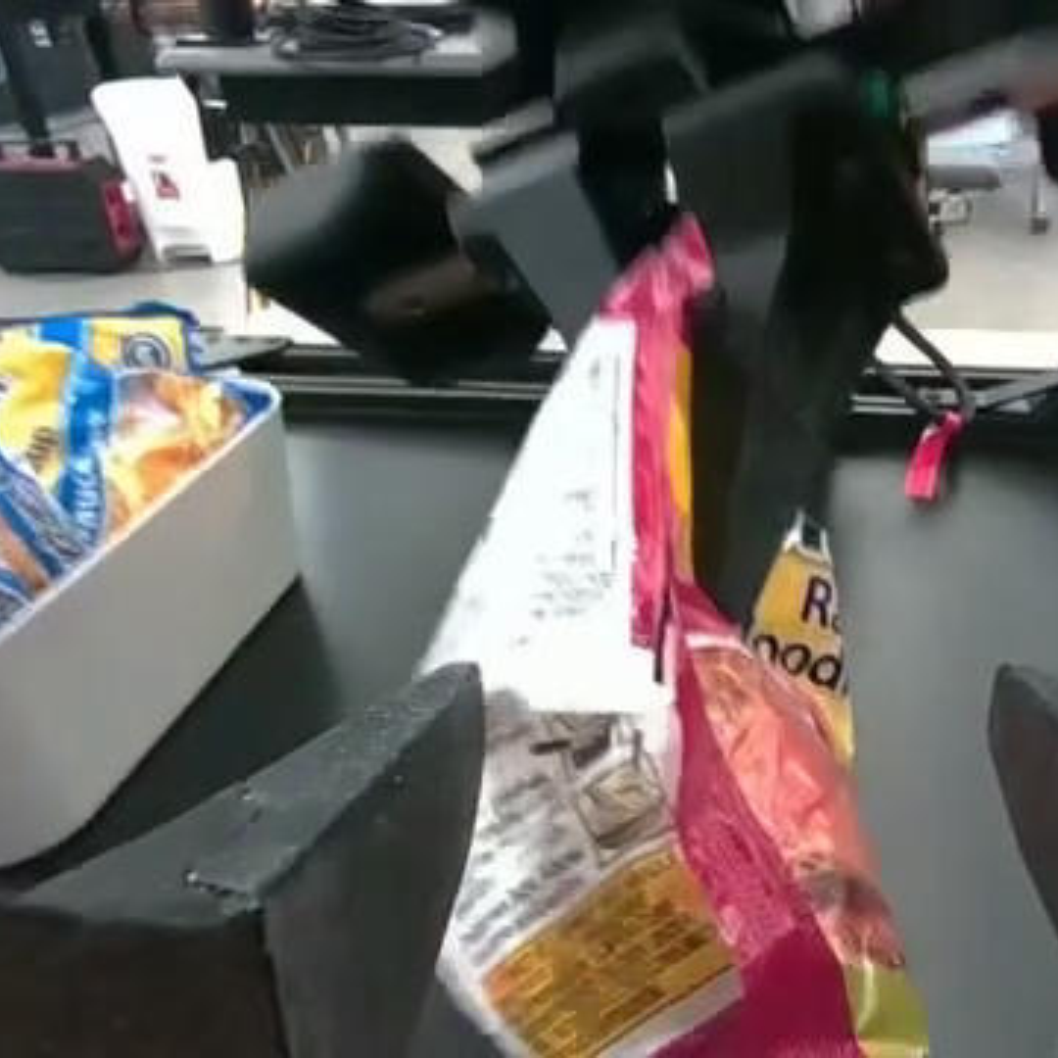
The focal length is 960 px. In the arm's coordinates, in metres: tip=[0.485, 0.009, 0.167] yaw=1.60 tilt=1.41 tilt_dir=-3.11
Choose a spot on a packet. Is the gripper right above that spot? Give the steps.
Packet: pixel (742, 871)
Going straight down, the gripper lands: below the image
Error right in the image ≈ 0.000 m
Error up in the image ≈ -0.011 m (measured in the arm's xy plane; from this camera angle, the point appears above the landing spot)
Image right, in the arm's axes = (cos(yaw), sin(yaw)) = (cos(1.60), sin(1.60)) = (-0.029, 1.000)
Image up, in the arm's axes = (-sin(yaw), cos(yaw)) = (-1.000, -0.029)
Move = error right × image right + error up × image up = 0.000 × (-0.029, 1.000) + (-0.011) × (-1.000, -0.029) = (0.011, 0.000) m
New position = tip + move = (0.485, 0.009) + (0.011, 0.000) = (0.496, 0.009) m
Length of the move = √(0.011² + 0.000²) = 0.011 m
Lined up (within 0.02 m)? 0.011 < 0.02, so yes
